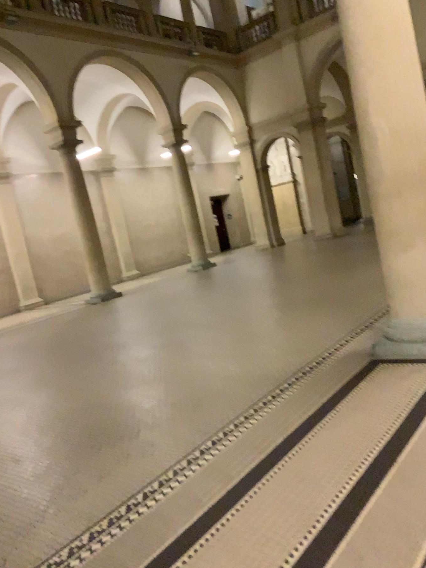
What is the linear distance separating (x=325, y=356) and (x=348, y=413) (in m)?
1.36

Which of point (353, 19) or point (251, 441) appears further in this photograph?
point (353, 19)

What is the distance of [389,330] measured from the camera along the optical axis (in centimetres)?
415

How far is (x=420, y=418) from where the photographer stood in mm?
2975

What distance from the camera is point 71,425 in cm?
416

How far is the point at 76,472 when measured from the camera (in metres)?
3.26

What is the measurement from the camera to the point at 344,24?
3872mm

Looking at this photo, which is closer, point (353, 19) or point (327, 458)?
point (327, 458)

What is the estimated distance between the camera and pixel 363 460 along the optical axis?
2624 millimetres

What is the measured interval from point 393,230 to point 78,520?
3.02 metres

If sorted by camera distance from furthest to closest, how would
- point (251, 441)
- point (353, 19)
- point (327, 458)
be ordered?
1. point (353, 19)
2. point (251, 441)
3. point (327, 458)

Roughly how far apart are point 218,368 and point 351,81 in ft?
8.97

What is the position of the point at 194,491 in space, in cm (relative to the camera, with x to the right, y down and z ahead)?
(-10, 111, 271)

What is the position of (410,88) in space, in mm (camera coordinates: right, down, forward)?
(1474, -1459, 3736)

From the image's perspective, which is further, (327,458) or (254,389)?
(254,389)

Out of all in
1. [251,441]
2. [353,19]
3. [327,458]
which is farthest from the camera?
[353,19]

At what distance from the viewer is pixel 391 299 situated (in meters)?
4.14

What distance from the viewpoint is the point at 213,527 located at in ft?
7.71

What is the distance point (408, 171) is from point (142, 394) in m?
2.91

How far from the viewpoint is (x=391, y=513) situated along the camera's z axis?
2172mm

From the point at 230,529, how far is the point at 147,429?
1.53m

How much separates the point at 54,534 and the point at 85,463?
79 cm

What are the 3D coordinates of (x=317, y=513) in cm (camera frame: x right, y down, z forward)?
(47, 102, 227)
